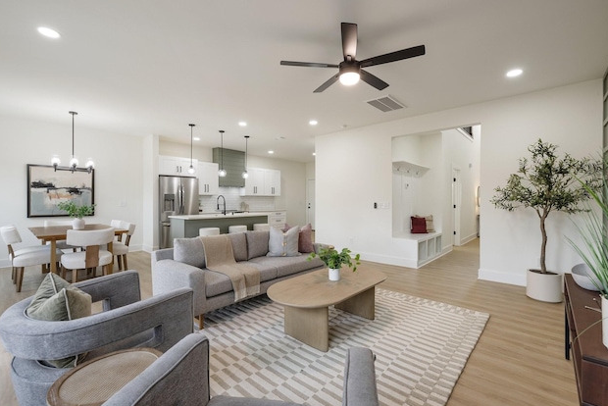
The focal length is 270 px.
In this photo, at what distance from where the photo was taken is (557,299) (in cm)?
338

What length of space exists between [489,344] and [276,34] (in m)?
3.47

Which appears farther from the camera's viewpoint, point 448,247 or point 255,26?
point 448,247

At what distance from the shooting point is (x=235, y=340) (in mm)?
2482

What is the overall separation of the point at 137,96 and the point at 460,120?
16.8 feet

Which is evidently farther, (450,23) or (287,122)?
(287,122)

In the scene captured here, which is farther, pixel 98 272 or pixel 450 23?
pixel 98 272

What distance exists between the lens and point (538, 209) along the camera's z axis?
3.86m

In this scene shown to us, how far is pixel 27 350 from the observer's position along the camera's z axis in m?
1.23

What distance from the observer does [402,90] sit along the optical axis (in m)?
3.81

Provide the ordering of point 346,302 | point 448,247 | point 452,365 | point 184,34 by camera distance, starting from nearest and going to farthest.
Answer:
1. point 452,365
2. point 184,34
3. point 346,302
4. point 448,247

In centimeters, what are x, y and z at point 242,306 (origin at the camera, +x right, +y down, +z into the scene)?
(-74, 125, 326)

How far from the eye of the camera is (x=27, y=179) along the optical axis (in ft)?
16.9

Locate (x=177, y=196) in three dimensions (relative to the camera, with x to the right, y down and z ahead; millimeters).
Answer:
(-3167, -162, 6686)

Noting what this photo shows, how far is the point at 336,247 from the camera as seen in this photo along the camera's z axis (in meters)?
6.21

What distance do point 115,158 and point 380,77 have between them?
6108 millimetres

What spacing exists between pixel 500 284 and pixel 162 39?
539 cm

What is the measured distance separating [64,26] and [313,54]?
90.4 inches

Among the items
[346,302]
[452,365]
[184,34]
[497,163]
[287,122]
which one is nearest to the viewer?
[452,365]

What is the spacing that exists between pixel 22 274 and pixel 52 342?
3.75 metres

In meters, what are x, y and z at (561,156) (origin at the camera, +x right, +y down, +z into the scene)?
(3.54, -0.64, 3.69)

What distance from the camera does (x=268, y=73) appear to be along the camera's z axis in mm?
3262

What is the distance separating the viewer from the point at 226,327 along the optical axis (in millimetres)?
2746
